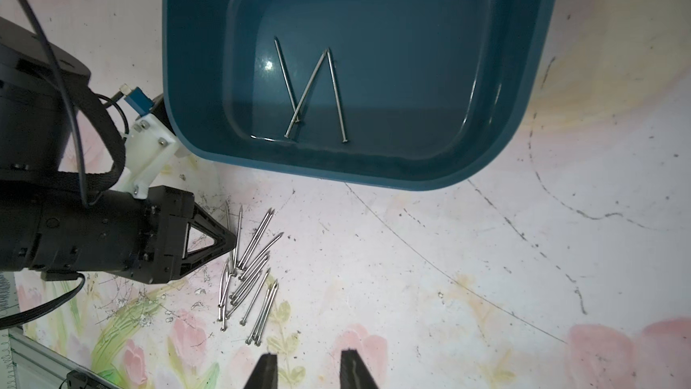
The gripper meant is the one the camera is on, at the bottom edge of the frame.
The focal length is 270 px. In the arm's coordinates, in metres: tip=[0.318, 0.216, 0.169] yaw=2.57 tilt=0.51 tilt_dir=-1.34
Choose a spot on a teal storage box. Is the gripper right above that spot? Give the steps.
Teal storage box: at (507, 102)
Where the gripper would land: (373, 254)
Error right in the image: about 0.077 m
Error up in the image: about 0.101 m
Image right, in the arm's axes = (cos(yaw), sin(yaw)) = (cos(2.57), sin(2.57)) = (-0.841, 0.541)
Image up, in the arm's axes = (-sin(yaw), cos(yaw)) = (-0.541, -0.841)
Move = error right * image right + error up * image up = 0.077 * (-0.841, 0.541) + 0.101 * (-0.541, -0.841) = (-0.119, -0.043) m
Goal = tip + move = (0.318, 0.216) + (-0.119, -0.043) = (0.199, 0.173) m
Length of the move = sqrt((-0.119)^2 + (-0.043)^2) = 0.127 m
Lined up (within 0.02 m)? 0.127 >= 0.02, so no
